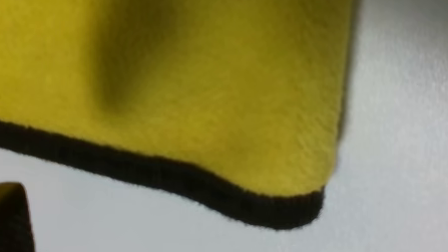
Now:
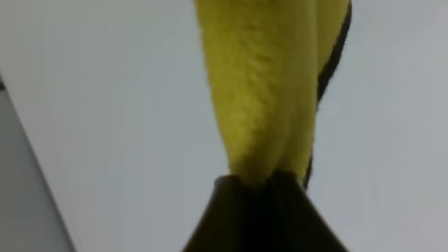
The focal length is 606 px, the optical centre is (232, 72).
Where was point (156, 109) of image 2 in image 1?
out of view
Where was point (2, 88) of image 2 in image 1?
out of view
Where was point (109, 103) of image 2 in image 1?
out of view
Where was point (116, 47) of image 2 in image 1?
out of view
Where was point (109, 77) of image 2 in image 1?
out of view
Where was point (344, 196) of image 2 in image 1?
out of view
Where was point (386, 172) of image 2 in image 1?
out of view
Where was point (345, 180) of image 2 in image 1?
out of view
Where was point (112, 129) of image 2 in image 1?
out of view
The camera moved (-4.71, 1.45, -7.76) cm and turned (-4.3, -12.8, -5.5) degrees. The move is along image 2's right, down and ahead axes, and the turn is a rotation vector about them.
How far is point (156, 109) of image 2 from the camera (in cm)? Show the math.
In image 1: out of view, so can't triangulate
Depth ~ 33.2 cm
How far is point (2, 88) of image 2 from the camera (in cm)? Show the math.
In image 1: out of view, so can't triangulate
Depth ~ 43.9 cm
